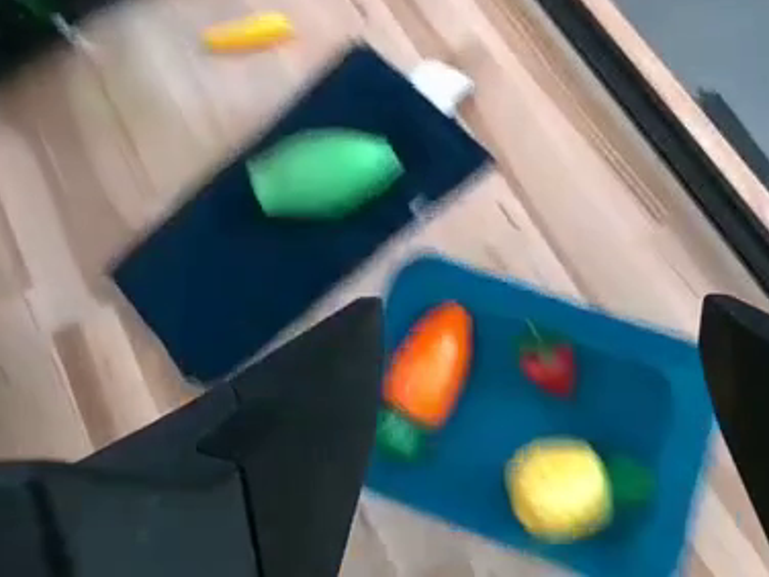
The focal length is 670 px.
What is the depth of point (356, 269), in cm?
43.4
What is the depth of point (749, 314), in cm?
9.5
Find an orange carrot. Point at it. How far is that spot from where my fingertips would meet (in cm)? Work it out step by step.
Where the fingertips would meet: at (551, 323), depth: about 10.9 cm
Orange carrot: at (426, 361), depth: about 38.0 cm
Forward = object depth - fingertip depth = 38.0 - 10.9 = 27.1 cm
Right of the fingertips: about -4.5 cm
Down from the fingertips: about 6.8 cm
Total distance = sqrt(forward^2 + right^2 + down^2) = sqrt(27.1^2 + (-4.5)^2 + 6.8^2) = 28.3 cm
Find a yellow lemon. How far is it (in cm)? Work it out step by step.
Pixel: (561, 485)
Edges: (508, 491), (612, 491)
Size in the image = 612 - 508 = 104 px
Physical size: about 5.4 cm
Depth = focal length * physical size / size in the image = 670 * 5.4 / 104 = 34.8 cm
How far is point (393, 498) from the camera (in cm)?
39.0
